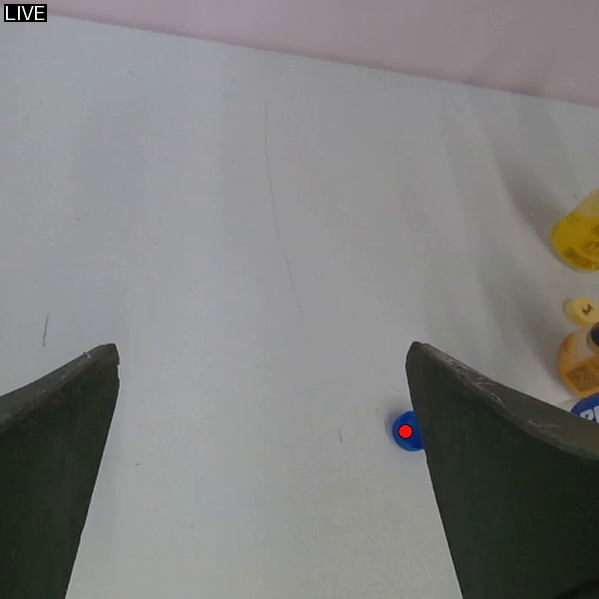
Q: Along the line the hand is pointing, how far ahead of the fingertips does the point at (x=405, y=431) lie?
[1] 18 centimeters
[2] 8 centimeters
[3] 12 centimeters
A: [2]
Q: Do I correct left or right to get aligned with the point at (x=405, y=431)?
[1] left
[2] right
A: [2]
